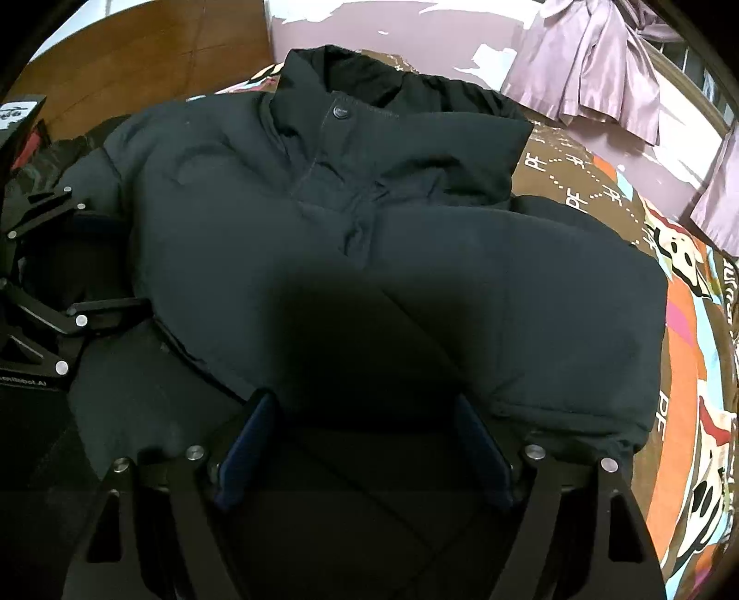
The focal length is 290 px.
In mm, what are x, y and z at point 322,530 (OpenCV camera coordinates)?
(-12, 60, 63)

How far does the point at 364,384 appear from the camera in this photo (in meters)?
0.102

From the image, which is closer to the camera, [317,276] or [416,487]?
[416,487]

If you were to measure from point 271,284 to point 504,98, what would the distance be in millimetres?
224

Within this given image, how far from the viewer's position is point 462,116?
153mm

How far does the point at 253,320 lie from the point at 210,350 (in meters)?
0.025

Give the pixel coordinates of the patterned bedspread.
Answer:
[683, 332]

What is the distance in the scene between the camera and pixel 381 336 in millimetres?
103

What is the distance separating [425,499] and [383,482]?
0.015 meters

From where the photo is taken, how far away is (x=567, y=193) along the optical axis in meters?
0.212

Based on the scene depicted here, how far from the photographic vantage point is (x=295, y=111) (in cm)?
18.4

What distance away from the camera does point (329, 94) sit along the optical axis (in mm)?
173

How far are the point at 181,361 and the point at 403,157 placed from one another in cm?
18.5

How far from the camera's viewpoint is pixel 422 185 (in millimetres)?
175

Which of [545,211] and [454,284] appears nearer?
[454,284]

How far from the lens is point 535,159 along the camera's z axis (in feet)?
0.791

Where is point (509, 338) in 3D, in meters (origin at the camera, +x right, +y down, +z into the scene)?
(0.059, 0.008, 0.104)

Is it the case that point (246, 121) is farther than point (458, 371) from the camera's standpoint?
Yes
